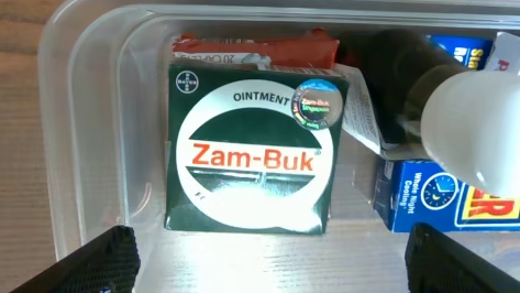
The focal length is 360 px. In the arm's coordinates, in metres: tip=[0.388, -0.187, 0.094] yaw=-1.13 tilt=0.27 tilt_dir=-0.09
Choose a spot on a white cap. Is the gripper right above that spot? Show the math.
White cap: at (508, 136)
Going straight down, the gripper lands at: (247, 187)
Error right in the picture ~ 0.053 m
Error up in the picture ~ 0.033 m
Picture right, in the arm's axes = (cos(yaw), sin(yaw)) = (cos(-1.13), sin(-1.13)) = (0.427, -0.904)
Picture up, in the arm's axes = (-sin(yaw), cos(yaw)) = (0.904, 0.427)
Move = error right * picture right + error up * picture up = 0.053 * (0.427, -0.904) + 0.033 * (0.904, 0.427) = (0.052, -0.034) m
Goal = tip + move = (0.388, -0.187) + (0.052, -0.034) = (0.440, -0.221) m
Length of the move = sqrt(0.052**2 + (-0.034)**2) = 0.062 m
Lined up (within 0.02 m)? 0.062 >= 0.02, so no
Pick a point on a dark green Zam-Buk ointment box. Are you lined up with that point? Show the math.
Dark green Zam-Buk ointment box: at (254, 119)
Going straight down, the gripper lands at: (247, 187)
Error right in the picture ~ 0.002 m
Error up in the picture ~ 0.026 m
Picture right, in the arm's axes = (cos(yaw), sin(yaw)) = (cos(-1.13), sin(-1.13)) = (0.427, -0.904)
Picture up, in the arm's axes = (-sin(yaw), cos(yaw)) = (0.904, 0.427)
Move = error right * picture right + error up * picture up = 0.002 * (0.427, -0.904) + 0.026 * (0.904, 0.427) = (0.024, 0.009) m
Goal = tip + move = (0.388, -0.187) + (0.024, 0.009) = (0.412, -0.178) m
Length of the move = sqrt(0.024**2 + 0.009**2) = 0.026 m
Lined up (within 0.02 m)? 0.026 >= 0.02, so no
